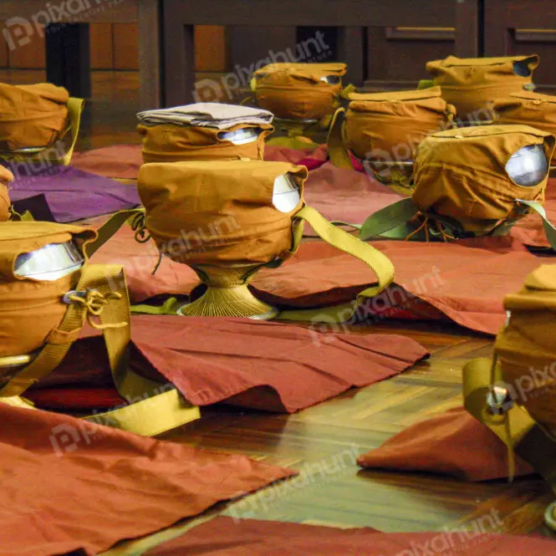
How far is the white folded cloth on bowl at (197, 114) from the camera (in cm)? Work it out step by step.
Opposite edges: (137, 113), (273, 120)
True span ≈ 36.9 cm
Apparent span = √((273 − 137)² + (120 − 113)²) = 136 px
Focal length ≈ 1350 px
Distance = focal length × true span / apparent span = 1350 × 36.9 / 136 = 366.3 cm
